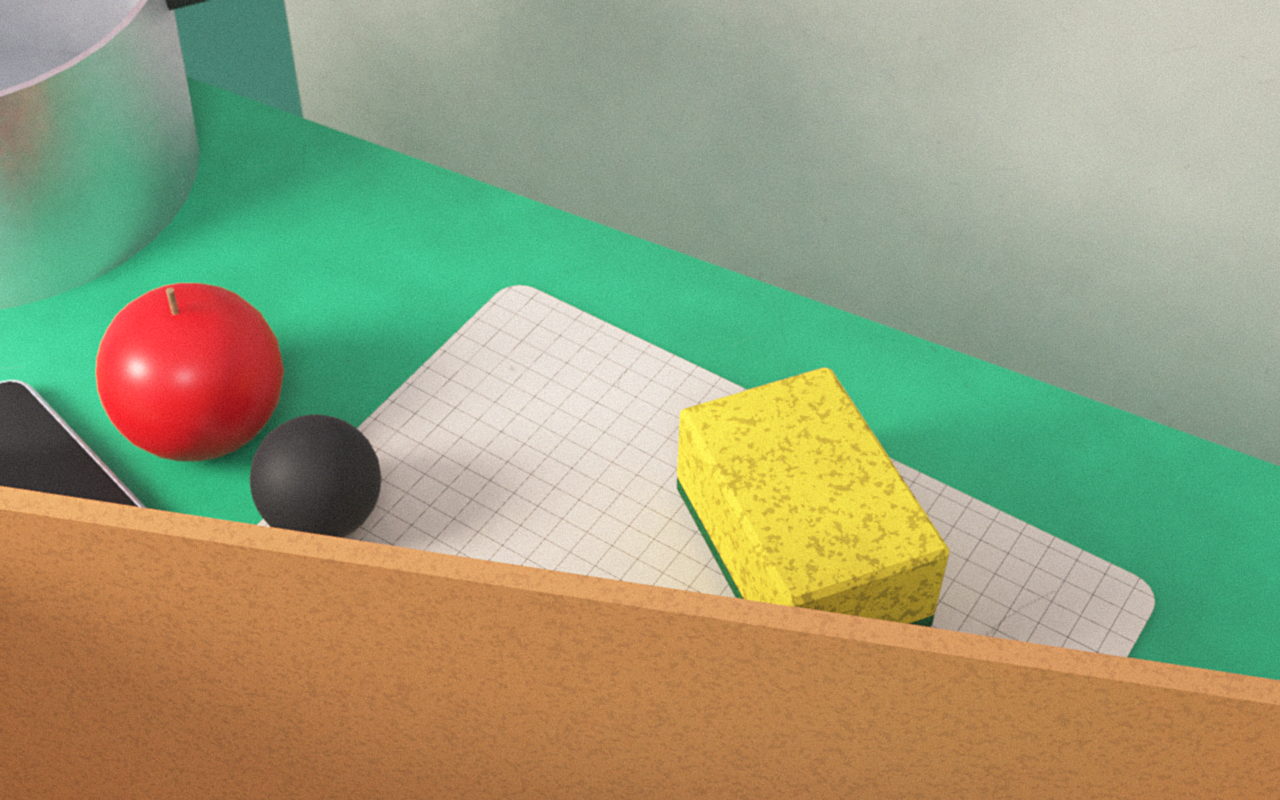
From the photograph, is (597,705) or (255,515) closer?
(597,705)

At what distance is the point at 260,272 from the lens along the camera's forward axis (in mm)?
673

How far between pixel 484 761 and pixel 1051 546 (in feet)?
0.810

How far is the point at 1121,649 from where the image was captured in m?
0.558

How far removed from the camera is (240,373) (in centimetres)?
57.5

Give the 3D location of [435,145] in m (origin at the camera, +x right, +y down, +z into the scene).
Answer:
(-0.135, -0.168, 1.148)

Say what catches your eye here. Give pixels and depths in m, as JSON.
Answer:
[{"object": "ball", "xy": [315, 477], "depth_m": 0.552}]

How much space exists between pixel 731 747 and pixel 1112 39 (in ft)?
1.882

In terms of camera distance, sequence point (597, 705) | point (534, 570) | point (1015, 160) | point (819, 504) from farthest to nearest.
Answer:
point (1015, 160) → point (819, 504) → point (597, 705) → point (534, 570)

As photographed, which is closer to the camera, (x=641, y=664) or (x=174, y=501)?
(x=641, y=664)

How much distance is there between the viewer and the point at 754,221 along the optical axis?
1058mm

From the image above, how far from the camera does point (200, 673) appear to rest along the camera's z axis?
16.16 inches

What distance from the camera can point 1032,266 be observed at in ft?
3.212

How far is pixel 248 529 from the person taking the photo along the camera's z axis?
1.220 feet

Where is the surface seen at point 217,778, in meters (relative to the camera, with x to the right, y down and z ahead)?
(-0.109, 0.098, 0.447)

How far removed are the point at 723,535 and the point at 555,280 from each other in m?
0.155

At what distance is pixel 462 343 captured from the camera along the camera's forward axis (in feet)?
2.121

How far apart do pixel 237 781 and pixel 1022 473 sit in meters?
0.297
